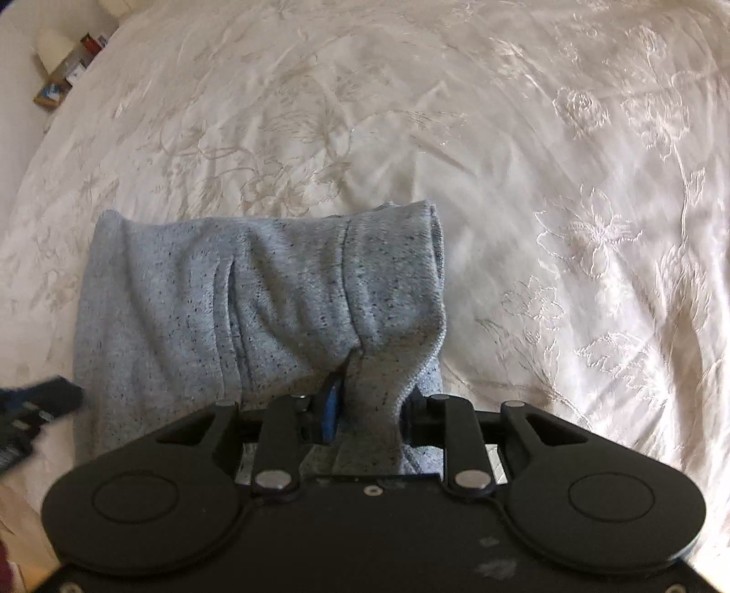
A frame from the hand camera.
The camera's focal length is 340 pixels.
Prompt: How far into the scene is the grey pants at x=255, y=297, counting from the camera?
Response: Approx. 14.6 centimeters

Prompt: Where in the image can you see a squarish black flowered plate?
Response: Not found

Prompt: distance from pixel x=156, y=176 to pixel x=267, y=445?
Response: Approx. 28.4 centimeters

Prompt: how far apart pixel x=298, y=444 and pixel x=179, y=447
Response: Approx. 2.7 centimeters

